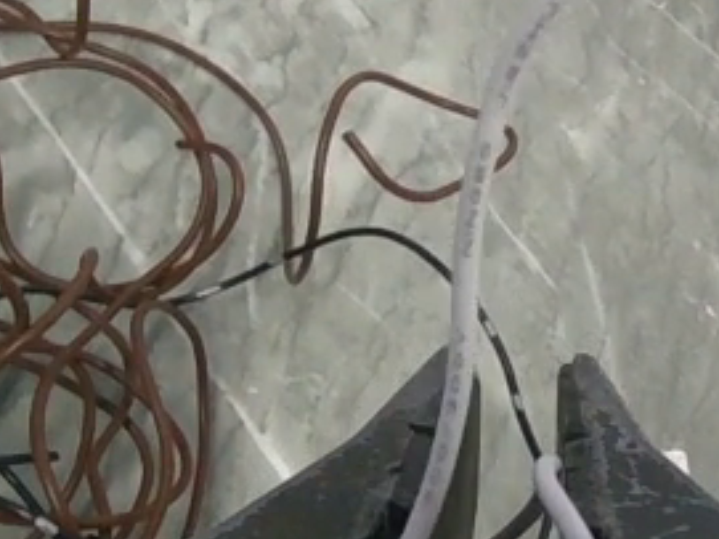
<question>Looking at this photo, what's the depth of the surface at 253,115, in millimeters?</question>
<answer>Around 240 millimeters</answer>
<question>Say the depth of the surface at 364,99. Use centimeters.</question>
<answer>Around 25.3 centimeters</answer>
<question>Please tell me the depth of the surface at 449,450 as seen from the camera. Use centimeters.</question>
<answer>Around 11.4 centimeters</answer>
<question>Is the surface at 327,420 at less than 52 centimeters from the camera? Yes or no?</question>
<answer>Yes</answer>
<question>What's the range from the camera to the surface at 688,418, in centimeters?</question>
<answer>Around 26.0 centimeters</answer>
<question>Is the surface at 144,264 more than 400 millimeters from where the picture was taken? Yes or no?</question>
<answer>No</answer>
